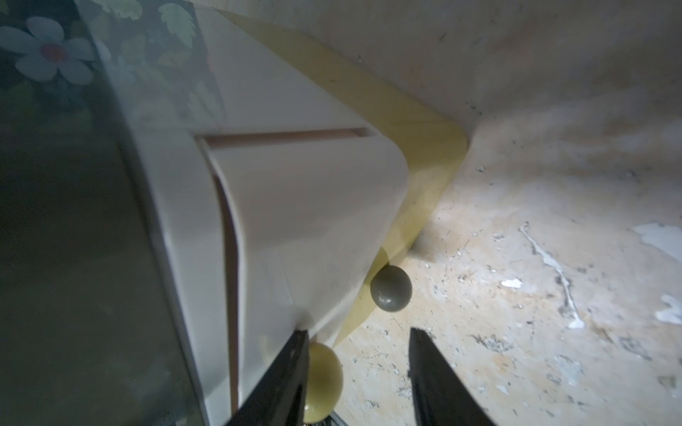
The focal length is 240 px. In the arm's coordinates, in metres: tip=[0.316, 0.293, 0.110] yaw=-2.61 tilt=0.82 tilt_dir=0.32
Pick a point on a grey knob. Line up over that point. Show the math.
Grey knob: at (391, 288)
Spot straight below the gripper: (461, 255)
Error right in the image ≈ -0.023 m
Error up in the image ≈ -0.015 m
Image right, in the arm's axes = (cos(yaw), sin(yaw)) = (cos(-2.61), sin(-2.61)) = (-0.862, -0.507)
Image up, in the arm's axes = (-sin(yaw), cos(yaw)) = (0.507, -0.862)
Move = error right × image right + error up × image up = -0.023 × (-0.862, -0.507) + (-0.015) × (0.507, -0.862) = (0.012, 0.025) m
Target = tip + move = (0.316, 0.293) + (0.012, 0.025) = (0.328, 0.318) m
Length of the move = √(0.012² + 0.025²) = 0.028 m
Lined up before moving (within 0.02 m)? 0.028 ≥ 0.02, so no
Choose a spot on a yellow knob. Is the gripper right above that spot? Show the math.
Yellow knob: at (324, 380)
Spot straight below the gripper: (461, 255)
Error right in the image ≈ -0.008 m
Error up in the image ≈ -0.019 m
Image right, in the arm's axes = (cos(yaw), sin(yaw)) = (cos(-2.61), sin(-2.61)) = (-0.862, -0.507)
Image up, in the arm's axes = (-sin(yaw), cos(yaw)) = (0.507, -0.862)
Move = error right × image right + error up × image up = -0.008 × (-0.862, -0.507) + (-0.019) × (0.507, -0.862) = (-0.003, 0.020) m
Target = tip + move = (0.316, 0.293) + (-0.003, 0.020) = (0.313, 0.313) m
Length of the move = √((-0.003)² + 0.020²) = 0.02022 m
Lined up (within 0.02 m)? 0.02022 ≥ 0.02, so no
